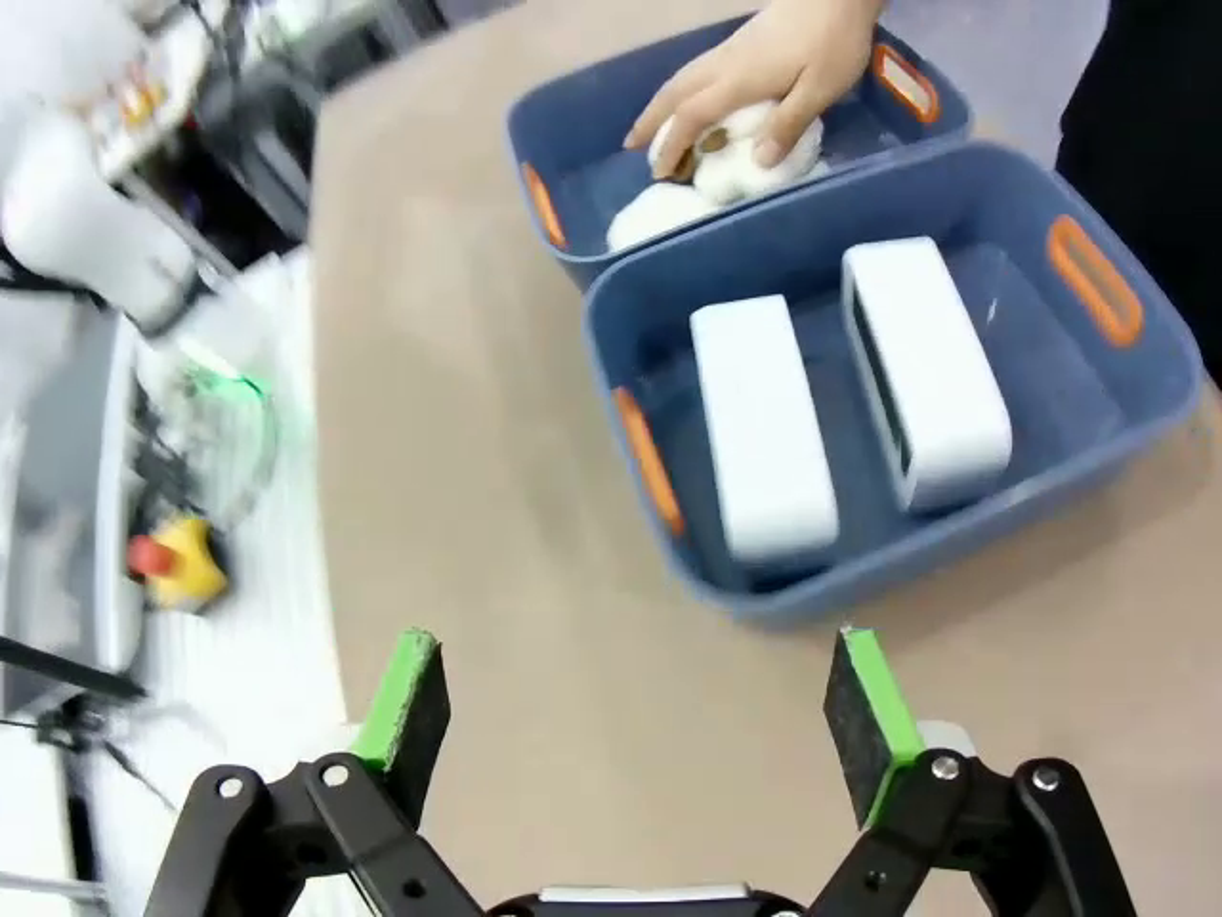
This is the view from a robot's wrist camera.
will need to grip the digital clocks, how wide is it
No need to be exact. Spell it out.
Answer: fifty millimetres
Pick the nearer of the identical bin and the digital clocks.
Answer: the digital clocks
